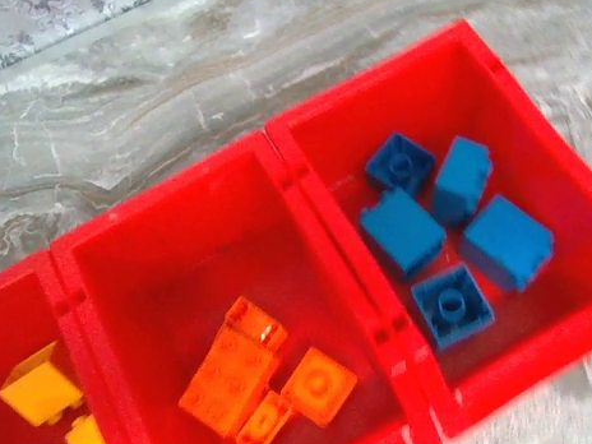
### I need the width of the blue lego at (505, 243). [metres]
0.043 metres

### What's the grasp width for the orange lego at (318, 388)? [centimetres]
3.2 centimetres

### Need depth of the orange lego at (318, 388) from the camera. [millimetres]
276 millimetres

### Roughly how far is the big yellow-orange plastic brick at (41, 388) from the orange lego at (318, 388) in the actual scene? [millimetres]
155 millimetres

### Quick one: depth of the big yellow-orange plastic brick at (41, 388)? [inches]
10.9 inches

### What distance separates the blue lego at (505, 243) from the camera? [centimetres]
26.9 centimetres

